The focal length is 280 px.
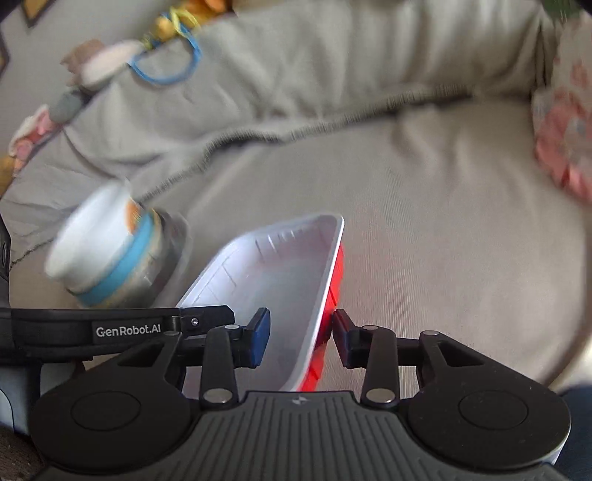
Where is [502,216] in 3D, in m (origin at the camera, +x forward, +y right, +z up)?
(0.234, 0.215, 0.037)

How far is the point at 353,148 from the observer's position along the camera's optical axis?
15.06 inches

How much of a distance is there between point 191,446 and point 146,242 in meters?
0.255

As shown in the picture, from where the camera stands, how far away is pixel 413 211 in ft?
0.901

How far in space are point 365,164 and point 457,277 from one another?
0.201m

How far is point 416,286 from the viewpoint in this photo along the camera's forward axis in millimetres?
222

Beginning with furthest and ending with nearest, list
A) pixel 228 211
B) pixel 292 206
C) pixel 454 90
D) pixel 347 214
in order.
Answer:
pixel 454 90 → pixel 228 211 → pixel 292 206 → pixel 347 214

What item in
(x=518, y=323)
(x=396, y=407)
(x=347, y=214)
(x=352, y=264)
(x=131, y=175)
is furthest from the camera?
(x=131, y=175)

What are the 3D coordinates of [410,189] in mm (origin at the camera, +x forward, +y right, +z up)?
(295, 128, 71)

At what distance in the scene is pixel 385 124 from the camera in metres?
0.405

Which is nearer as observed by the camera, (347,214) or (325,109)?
(347,214)

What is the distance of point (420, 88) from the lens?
0.431 meters

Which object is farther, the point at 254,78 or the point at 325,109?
the point at 325,109

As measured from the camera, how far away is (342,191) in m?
0.326

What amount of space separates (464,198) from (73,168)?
94.3 centimetres

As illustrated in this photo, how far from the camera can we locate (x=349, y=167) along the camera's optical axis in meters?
0.354

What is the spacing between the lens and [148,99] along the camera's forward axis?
0.480 metres

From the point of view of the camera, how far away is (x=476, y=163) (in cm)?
29.0

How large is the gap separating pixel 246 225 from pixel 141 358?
0.276m

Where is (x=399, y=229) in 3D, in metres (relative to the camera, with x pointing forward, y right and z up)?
(0.265, 0.100, 0.022)

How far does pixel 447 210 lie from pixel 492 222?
0.052m

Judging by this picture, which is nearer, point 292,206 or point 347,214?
point 347,214

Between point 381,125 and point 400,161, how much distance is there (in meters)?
0.119
